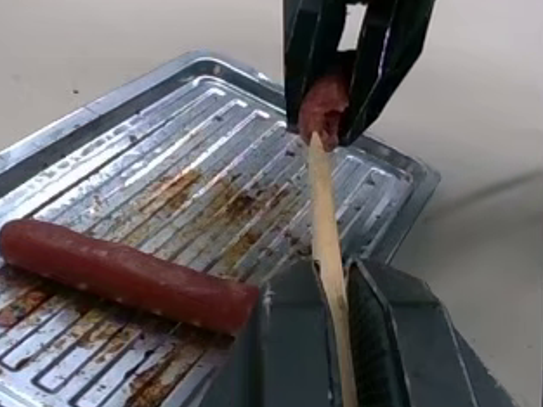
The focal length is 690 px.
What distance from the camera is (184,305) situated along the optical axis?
19.9cm

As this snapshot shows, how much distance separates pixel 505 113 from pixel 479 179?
0.310 feet

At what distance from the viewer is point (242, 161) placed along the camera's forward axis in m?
0.287

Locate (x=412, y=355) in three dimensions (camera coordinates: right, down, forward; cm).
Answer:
(1.4, 1.6, 6.9)

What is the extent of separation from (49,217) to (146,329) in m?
0.061

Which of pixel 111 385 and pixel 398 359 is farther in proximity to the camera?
pixel 111 385

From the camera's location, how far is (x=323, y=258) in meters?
0.110

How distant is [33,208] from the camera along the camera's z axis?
0.234 metres

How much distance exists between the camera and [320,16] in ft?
0.644

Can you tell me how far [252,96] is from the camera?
0.339 m

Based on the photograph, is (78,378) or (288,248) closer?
(78,378)

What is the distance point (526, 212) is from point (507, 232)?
0.082 feet

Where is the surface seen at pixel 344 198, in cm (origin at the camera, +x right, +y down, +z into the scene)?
(3.0, -0.2, 28.3)

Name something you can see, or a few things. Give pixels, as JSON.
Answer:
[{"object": "wooden skewer", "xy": [332, 277]}]

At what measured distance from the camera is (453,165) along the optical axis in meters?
0.332

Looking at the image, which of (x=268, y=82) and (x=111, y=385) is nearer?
(x=111, y=385)

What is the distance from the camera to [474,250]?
27.3 centimetres

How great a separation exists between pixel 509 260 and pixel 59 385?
7.17 inches
